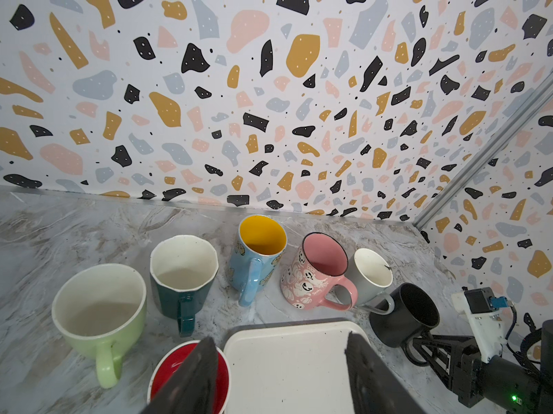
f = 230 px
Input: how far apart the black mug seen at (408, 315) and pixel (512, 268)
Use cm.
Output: About 46.2 centimeters.
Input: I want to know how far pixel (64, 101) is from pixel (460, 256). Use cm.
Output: About 102.1 centimeters.
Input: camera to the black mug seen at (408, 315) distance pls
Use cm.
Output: About 39.3 centimeters.
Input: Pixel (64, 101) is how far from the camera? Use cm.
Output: About 37.8 centimeters.
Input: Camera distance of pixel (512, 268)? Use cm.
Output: About 60.6 centimeters.
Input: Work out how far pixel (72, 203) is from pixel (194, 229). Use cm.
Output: About 21.8 centimeters.
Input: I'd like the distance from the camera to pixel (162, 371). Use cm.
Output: About 24.9 centimeters.
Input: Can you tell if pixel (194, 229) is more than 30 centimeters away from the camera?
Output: Yep.
